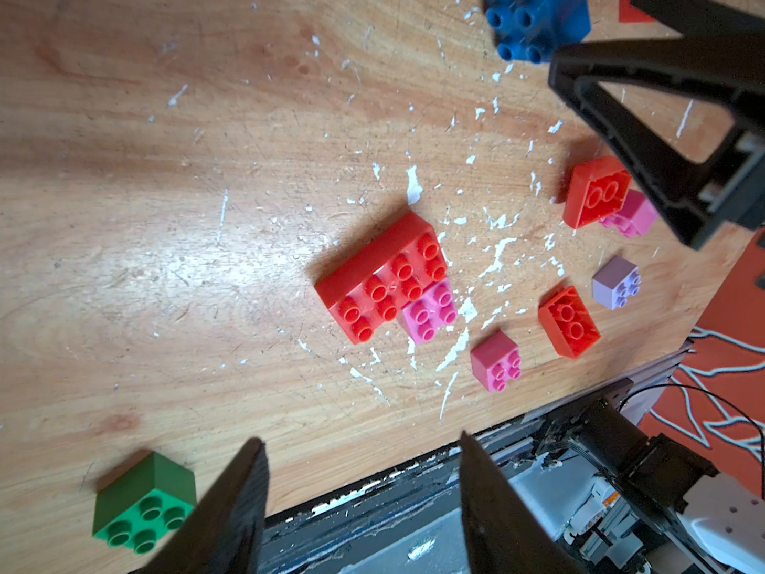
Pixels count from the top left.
If the green brick at x=147, y=503 slides left in the image, does the sideways gap between it and the pink brick at x=430, y=313 get smaller?
a: no b: yes
a: no
Which way would you flick the green brick at x=147, y=503, right or left from the camera's view, to shrink its gap to the pink brick at x=430, y=313?
a: left b: right
b: right
